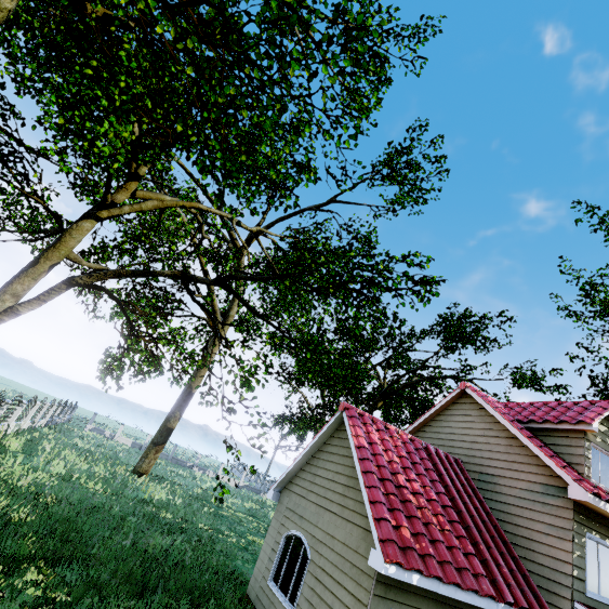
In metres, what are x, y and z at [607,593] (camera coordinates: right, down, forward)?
(7.84, 7.46, 8.75)

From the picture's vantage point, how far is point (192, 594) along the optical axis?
32.4 ft

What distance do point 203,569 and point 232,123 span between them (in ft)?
45.8

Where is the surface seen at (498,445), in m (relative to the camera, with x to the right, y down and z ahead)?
(6.63, 4.80, 11.66)

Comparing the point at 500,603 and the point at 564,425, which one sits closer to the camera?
the point at 500,603

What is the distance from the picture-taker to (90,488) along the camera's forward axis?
55.0ft

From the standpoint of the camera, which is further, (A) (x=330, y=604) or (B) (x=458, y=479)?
(B) (x=458, y=479)

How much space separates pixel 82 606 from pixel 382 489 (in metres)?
7.16

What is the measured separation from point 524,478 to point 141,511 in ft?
54.8

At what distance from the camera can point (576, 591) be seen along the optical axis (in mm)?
8254

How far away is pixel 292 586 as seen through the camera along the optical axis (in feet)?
31.2

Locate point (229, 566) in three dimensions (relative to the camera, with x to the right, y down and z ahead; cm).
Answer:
(-290, 1022, 1359)

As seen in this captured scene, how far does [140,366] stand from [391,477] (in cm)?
867

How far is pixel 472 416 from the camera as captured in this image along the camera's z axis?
517 inches

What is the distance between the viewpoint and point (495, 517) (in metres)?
10.6

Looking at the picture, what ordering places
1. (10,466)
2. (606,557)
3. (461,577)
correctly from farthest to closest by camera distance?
(10,466) → (606,557) → (461,577)

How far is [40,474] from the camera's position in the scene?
15.3 meters

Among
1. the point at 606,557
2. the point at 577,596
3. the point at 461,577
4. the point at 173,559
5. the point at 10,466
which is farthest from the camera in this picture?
the point at 10,466

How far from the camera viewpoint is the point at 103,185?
12.9m

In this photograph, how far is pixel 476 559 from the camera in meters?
8.35

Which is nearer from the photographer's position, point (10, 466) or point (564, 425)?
point (564, 425)

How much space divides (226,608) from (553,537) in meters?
9.52

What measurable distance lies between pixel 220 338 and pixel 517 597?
31.0 feet
